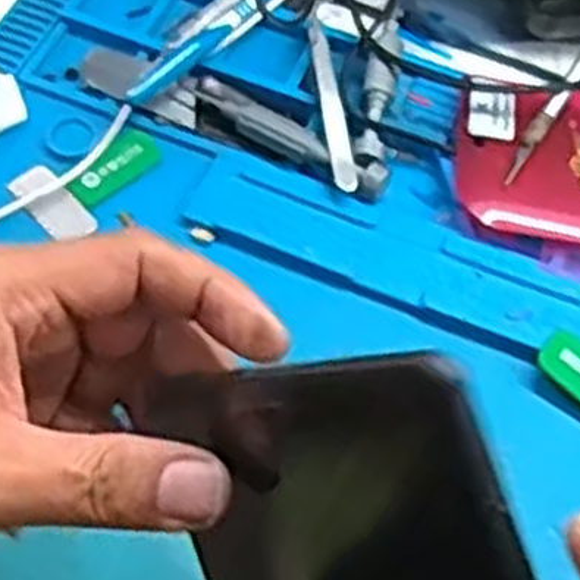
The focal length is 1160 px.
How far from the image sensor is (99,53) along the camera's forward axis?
1.822 feet

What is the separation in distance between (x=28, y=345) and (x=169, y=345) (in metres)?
0.045

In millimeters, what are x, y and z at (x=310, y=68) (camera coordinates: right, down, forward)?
(10, -106, 550)

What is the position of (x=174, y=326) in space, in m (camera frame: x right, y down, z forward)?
(-0.035, 0.011, 0.351)

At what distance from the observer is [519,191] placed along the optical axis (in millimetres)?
514

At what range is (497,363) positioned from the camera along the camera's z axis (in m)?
0.479

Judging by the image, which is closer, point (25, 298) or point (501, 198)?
point (25, 298)

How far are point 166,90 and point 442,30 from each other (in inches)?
5.89

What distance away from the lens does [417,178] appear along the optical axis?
21.08 inches

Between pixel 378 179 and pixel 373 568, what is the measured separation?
0.542 feet

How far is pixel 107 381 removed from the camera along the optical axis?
376mm

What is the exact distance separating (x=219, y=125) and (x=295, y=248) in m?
0.075

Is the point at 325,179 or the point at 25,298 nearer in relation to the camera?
the point at 25,298

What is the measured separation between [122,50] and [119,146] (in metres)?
0.063

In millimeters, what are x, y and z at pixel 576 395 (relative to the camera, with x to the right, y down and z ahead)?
(114, 41, 474)

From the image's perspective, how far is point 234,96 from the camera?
21.29 inches

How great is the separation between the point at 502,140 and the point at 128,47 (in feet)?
0.615

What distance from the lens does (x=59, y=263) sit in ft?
1.064

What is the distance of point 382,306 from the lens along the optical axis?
19.48 inches

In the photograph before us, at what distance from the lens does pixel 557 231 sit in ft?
1.661
